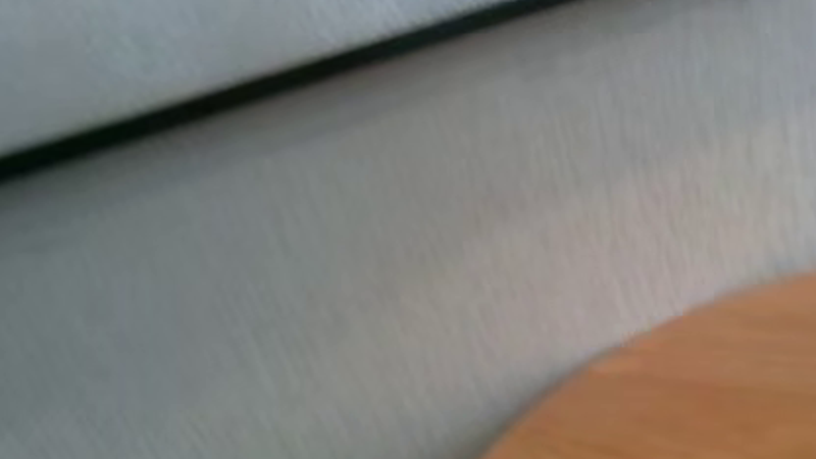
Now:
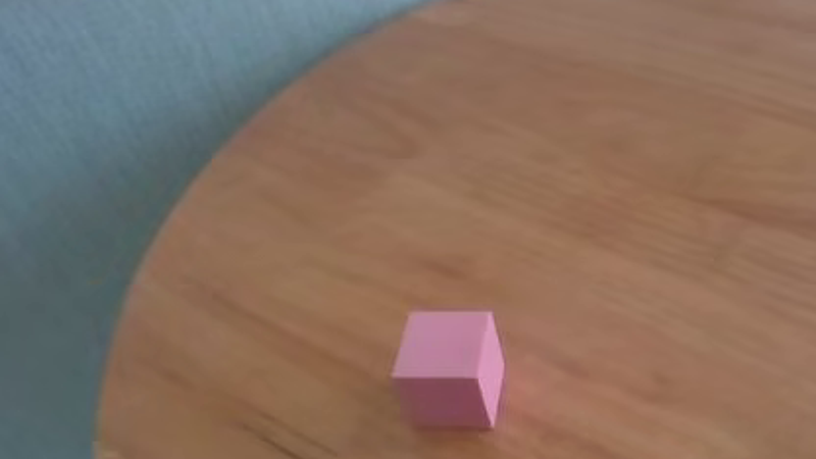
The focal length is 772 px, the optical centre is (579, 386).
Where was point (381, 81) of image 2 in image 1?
[577, 427]
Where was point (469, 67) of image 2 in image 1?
[651, 406]
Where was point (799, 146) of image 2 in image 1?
out of view
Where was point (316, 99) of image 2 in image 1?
[524, 449]
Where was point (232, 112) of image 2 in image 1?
out of view
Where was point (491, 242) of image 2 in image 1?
out of view
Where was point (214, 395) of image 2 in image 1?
out of view
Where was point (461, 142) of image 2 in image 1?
out of view
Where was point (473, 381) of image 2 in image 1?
out of view
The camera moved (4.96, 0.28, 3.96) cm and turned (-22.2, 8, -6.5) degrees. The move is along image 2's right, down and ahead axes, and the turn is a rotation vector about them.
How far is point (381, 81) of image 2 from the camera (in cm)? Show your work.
Same point in image 1: (577, 427)
Lens distortion: small
With the camera's turn undone = (577, 427) rotated by (22.2, -8, 6.5) degrees = (477, 110)
Shift in x = 477 - 381 = 96 px
Pixels from centre = 477 - 579 = -102 px
Depth = (focal length × move right - pixels from centre × move ahead) / shift = (772 × 4.96 - (-102) × 3.96) / 96 = (3829.12 - (-403.92)) / 96 = 4233.04 / 96 = 44.1 cm
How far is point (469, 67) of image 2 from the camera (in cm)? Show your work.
Same point in image 1: (651, 406)
Lens distortion: small
With the camera's turn undone = (651, 406) rotated by (22.2, -8, 6.5) degrees = (558, 97)
Shift in x = 558 - 469 = 89 px
Pixels from centre = 558 - 579 = -21 px
Depth = (focal length × move right - pixels from centre × move ahead) / shift = (772 × 4.96 - (-21) × 3.96) / 89 = (3829.12 - (-83.16)) / 89 = 3912.28 / 89 = 44.0 cm
